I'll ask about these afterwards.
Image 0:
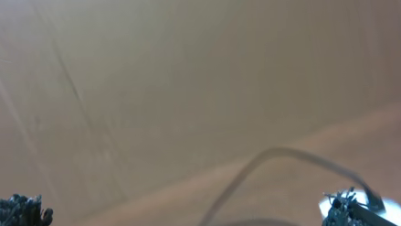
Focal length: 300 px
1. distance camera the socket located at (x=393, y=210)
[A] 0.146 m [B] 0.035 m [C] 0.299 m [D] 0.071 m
[C]
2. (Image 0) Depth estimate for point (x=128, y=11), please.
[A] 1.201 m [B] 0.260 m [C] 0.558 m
[C]
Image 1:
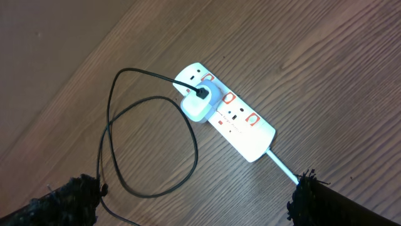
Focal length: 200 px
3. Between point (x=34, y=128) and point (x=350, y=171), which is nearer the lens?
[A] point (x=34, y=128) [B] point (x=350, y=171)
[B]
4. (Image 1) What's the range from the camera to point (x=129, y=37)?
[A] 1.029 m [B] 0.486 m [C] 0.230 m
[B]
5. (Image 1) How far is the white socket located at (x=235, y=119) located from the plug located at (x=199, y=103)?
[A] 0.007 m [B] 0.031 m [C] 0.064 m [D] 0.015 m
[C]
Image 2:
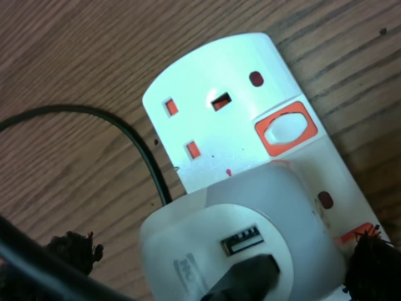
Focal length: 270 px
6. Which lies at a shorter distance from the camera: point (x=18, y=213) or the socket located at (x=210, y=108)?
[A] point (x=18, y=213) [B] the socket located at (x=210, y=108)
[B]
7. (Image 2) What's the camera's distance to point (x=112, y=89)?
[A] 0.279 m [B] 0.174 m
[B]
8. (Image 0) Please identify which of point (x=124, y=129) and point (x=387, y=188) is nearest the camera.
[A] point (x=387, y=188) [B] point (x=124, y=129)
[A]
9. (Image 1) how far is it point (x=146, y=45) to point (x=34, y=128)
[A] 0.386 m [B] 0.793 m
[A]
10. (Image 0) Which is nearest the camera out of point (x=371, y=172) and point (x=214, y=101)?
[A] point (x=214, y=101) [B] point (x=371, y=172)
[B]
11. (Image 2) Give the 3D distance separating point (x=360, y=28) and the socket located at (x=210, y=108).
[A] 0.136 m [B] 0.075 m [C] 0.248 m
[B]
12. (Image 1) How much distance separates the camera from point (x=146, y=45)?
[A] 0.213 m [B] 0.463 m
[B]
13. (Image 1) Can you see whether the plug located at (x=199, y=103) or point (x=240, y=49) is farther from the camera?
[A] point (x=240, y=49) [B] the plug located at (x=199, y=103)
[A]
